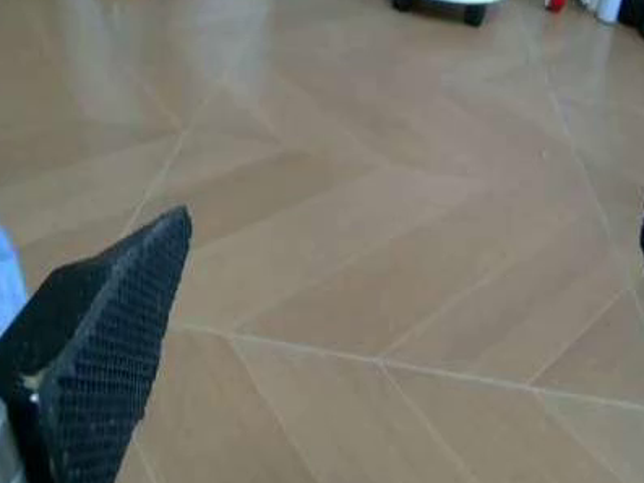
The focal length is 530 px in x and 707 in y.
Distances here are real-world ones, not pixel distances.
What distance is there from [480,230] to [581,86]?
0.661 meters

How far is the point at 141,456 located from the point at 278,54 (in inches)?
35.44

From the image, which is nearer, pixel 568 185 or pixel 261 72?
pixel 568 185

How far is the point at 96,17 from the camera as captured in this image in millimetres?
1374

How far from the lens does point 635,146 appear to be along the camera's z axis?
1107 millimetres

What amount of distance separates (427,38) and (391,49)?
0.485 feet

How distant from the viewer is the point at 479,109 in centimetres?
117.9

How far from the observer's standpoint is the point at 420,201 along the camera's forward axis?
91.9 centimetres

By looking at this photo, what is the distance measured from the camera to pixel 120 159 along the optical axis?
3.112ft

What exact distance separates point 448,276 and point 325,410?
277 millimetres

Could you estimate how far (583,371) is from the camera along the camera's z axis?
680mm

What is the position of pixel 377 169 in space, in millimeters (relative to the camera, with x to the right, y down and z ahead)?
(108, -103, 981)

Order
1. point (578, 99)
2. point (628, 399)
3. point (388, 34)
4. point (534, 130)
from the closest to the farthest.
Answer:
point (628, 399), point (534, 130), point (578, 99), point (388, 34)

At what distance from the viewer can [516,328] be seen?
28.64 inches

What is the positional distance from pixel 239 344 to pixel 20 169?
49.8 centimetres

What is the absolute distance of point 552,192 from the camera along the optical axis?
967mm

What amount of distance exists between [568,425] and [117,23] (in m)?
1.249

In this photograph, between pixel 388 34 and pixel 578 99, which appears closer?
pixel 578 99

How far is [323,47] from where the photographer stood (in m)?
1.356

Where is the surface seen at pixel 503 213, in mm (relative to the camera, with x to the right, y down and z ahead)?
(328, -39, 910)

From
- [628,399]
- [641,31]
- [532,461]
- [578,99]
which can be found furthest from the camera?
[641,31]

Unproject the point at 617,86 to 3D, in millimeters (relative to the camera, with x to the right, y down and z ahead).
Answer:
(791, -310, 1316)

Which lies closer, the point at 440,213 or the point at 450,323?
the point at 450,323
